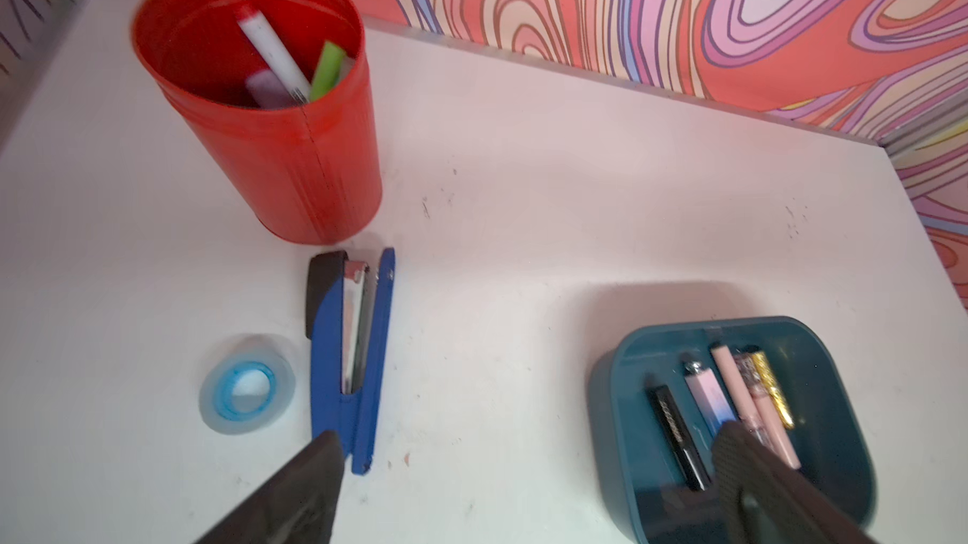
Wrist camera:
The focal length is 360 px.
Operator: For the box at (606, 388), what's the left/right correction for the gripper? A rough figure will do. Use a full sentence.
Robot: Measured sideways from the fingers, the position of the box at (606, 388) is 71mm right.
Operator: For the red cup at (266, 115), what's the left/right correction for the gripper? A rough figure will do. Use a full sentence.
Robot: Measured sideways from the fingers, the position of the red cup at (266, 115) is 120mm left.
Operator: For the blue stapler at (346, 365), what's the left/right correction for the gripper? A rough figure will do. Use a full sentence.
Robot: Measured sideways from the fingers, the position of the blue stapler at (346, 365) is 120mm left.
Operator: Report the distance the box at (606, 388) lies ahead of the fingertips along the gripper's heading. A rough figure will do. Use a full sentence.
Robot: The gripper's remaining advance to be level with the box at (606, 388) is 137mm.
